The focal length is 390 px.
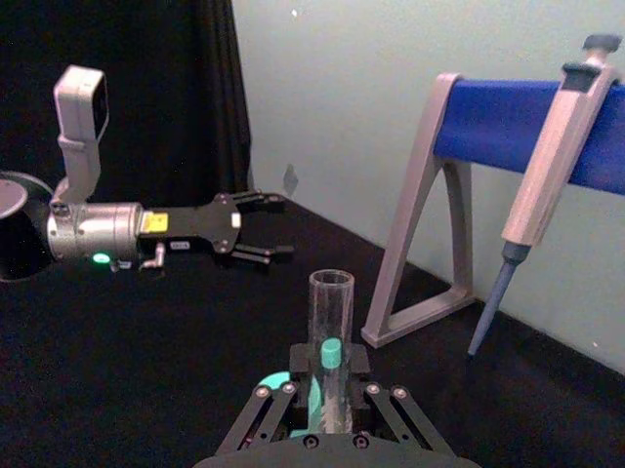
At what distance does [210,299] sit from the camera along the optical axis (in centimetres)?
50.9

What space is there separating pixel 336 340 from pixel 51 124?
36.56 inches

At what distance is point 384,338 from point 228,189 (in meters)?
0.718

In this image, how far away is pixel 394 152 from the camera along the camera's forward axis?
58.0 cm

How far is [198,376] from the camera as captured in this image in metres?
0.378

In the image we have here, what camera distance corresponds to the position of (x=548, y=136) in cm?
24.5

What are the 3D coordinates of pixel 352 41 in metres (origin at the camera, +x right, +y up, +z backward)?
(0.065, 0.301, -0.595)

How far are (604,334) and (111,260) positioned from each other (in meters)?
0.500

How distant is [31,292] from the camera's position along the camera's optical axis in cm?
52.7

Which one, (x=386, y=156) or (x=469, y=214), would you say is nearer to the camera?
(x=469, y=214)

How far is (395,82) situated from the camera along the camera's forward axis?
54.2 cm

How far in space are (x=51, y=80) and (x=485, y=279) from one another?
2.977ft

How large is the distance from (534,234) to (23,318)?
560mm

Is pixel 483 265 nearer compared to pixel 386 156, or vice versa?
pixel 483 265

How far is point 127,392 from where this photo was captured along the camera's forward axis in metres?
0.359

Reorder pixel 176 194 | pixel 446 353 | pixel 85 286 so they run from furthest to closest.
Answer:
pixel 176 194
pixel 85 286
pixel 446 353

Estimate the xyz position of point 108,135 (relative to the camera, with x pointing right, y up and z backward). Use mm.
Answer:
(-461, 228, -875)

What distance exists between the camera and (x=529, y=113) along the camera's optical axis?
0.287 m

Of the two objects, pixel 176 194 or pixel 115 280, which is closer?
pixel 115 280

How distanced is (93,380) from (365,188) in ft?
1.561

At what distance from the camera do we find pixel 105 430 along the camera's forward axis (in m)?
0.320

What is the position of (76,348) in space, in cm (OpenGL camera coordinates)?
(-25.6, -12.6, -41.8)

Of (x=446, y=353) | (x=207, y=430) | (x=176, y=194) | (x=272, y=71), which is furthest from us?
(x=176, y=194)
